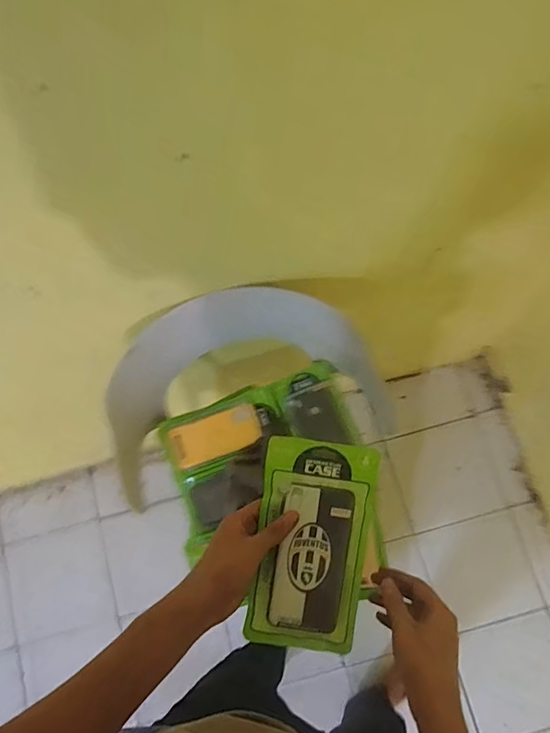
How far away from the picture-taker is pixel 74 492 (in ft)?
4.621

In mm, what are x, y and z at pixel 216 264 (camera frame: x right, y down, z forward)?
(-88, -143, 794)

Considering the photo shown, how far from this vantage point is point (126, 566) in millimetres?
1370

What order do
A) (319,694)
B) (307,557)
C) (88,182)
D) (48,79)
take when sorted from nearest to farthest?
(307,557)
(48,79)
(88,182)
(319,694)

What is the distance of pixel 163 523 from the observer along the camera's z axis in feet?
4.685

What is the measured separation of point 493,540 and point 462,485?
0.181 metres

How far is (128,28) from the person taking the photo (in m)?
0.516

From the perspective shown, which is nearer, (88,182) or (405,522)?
(88,182)

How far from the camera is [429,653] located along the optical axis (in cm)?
38.2

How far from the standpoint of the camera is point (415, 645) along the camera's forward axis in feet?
1.271

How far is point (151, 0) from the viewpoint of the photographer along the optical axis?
1.687 feet

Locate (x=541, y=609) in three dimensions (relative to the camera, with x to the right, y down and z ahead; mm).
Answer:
(746, 682, 1202)

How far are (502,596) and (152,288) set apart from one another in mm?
1212

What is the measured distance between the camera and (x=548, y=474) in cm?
124.5

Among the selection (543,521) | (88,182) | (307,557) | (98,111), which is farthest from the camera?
(543,521)

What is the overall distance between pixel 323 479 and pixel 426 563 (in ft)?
3.369

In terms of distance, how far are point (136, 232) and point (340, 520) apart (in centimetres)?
47.3

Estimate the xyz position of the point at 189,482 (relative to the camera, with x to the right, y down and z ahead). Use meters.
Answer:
(-0.150, 0.214, 0.828)

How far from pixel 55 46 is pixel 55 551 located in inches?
49.91

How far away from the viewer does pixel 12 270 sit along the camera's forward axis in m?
1.152

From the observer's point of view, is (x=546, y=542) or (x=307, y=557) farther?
(x=546, y=542)

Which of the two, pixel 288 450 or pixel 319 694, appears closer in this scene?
pixel 288 450

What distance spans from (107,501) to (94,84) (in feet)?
3.798
